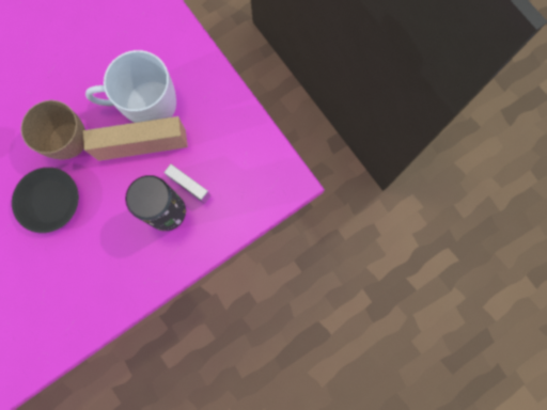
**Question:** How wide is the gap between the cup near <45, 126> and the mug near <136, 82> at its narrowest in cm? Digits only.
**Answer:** 2.9

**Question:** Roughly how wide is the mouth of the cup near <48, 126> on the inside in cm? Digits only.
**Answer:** 8.4

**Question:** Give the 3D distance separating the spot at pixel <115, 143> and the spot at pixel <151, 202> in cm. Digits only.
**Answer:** 14.2

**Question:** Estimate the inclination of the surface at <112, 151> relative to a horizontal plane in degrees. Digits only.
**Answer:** 89

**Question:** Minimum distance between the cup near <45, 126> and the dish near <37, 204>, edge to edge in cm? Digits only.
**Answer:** 1.4

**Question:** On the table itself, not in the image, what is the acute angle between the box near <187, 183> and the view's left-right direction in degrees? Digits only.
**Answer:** 36

